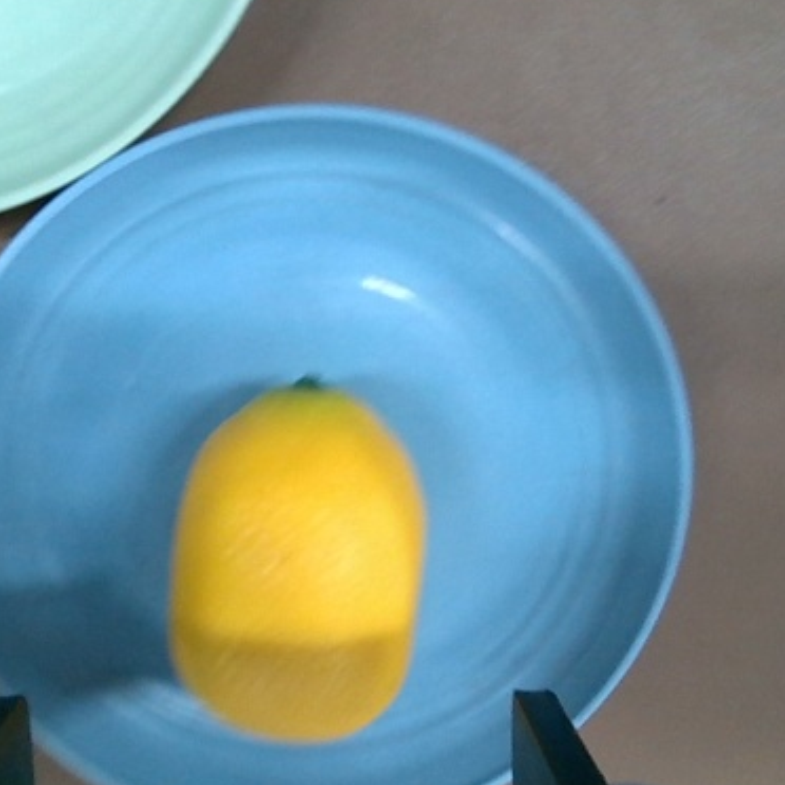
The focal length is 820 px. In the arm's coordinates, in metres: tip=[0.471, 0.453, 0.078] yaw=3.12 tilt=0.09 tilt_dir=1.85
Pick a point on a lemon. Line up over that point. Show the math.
Lemon: at (296, 562)
Spot straight below the gripper: (274, 664)
Gap right in the image: about 0.005 m
Gap up in the image: about 0.024 m
Image right, in the arm's axes = (cos(yaw), sin(yaw)) = (cos(3.12), sin(3.12)) = (-1.000, 0.022)
Image up, in the arm's axes = (-sin(yaw), cos(yaw)) = (-0.022, -1.000)
Move = gap right * image right + gap up * image up = 0.005 * (-1.000, 0.022) + 0.024 * (-0.022, -1.000) = (-0.006, -0.024) m
New position = tip + move = (0.471, 0.453) + (-0.006, -0.024) = (0.465, 0.429) m
Distance to move = sqrt((-0.006)^2 + (-0.024)^2) = 0.025 m
Lined up already (within 0.02 m)? 0.025 >= 0.02, so no
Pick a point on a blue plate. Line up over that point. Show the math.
Blue plate: at (532, 345)
Spot straight below the gripper: (274, 664)
Gap right in the image: about 0.071 m
Gap up in the image: about 0.064 m
Image right, in the arm's axes = (cos(yaw), sin(yaw)) = (cos(3.12), sin(3.12)) = (-1.000, 0.022)
Image up, in the arm's axes = (-sin(yaw), cos(yaw)) = (-0.022, -1.000)
Move = gap right * image right + gap up * image up = 0.071 * (-1.000, 0.022) + 0.064 * (-0.022, -1.000) = (-0.072, -0.062) m
New position = tip + move = (0.471, 0.453) + (-0.072, -0.062) = (0.399, 0.391) m
Distance to move = sqrt((-0.072)^2 + (-0.062)^2) = 0.095 m
Lined up already (within 0.02 m)? 0.095 >= 0.02, so no
